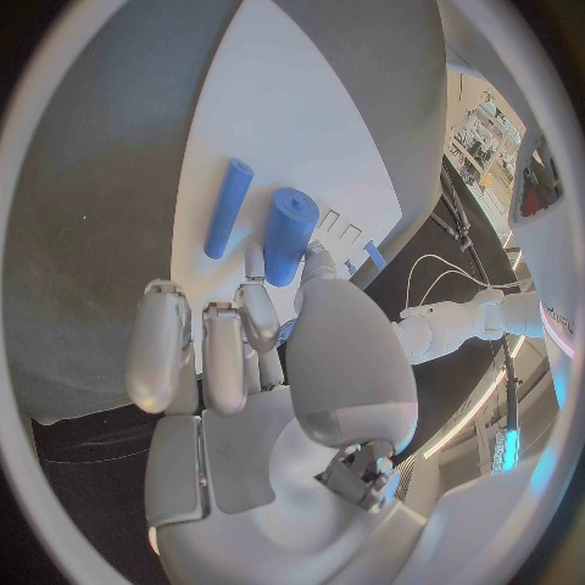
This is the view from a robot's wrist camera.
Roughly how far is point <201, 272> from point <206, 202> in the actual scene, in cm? 5.1 cm.
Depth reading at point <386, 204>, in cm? 21.8 cm.
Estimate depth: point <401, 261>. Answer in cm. 62.8 cm.
